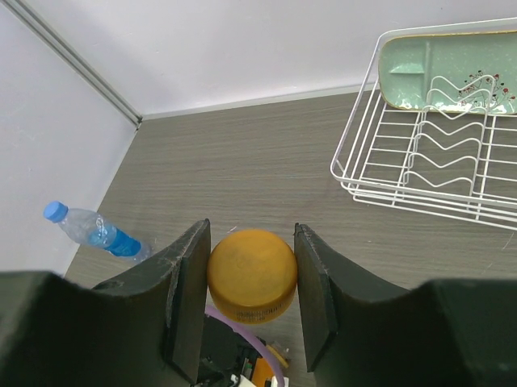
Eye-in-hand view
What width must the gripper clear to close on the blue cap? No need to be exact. 3 centimetres
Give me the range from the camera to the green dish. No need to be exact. 46 centimetres
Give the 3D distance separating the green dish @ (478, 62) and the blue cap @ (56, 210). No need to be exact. 69 centimetres
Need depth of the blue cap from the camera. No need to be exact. 51 centimetres
